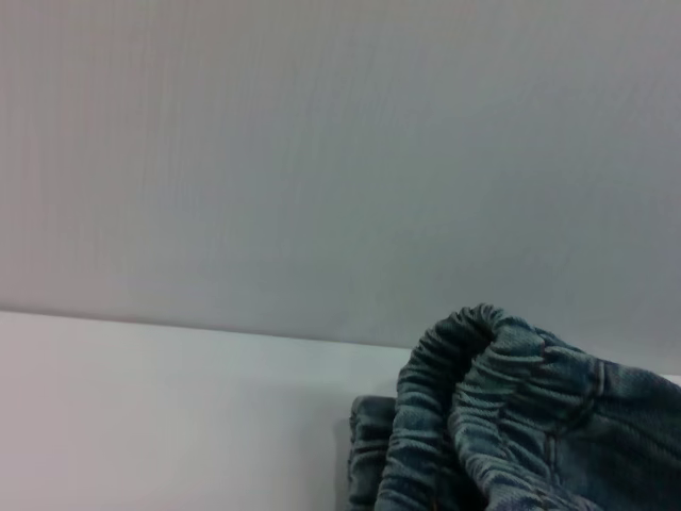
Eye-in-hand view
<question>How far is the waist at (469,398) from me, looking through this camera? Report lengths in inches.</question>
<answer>Roughly 8.7 in.</answer>
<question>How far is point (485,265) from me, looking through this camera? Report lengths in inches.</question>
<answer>Roughly 11.9 in.</answer>
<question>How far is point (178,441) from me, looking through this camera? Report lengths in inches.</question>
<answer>Roughly 10.3 in.</answer>
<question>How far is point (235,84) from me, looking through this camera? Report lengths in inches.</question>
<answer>Roughly 9.1 in.</answer>
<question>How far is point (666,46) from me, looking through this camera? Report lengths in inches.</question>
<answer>Roughly 9.6 in.</answer>
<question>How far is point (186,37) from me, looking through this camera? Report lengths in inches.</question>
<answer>Roughly 8.7 in.</answer>
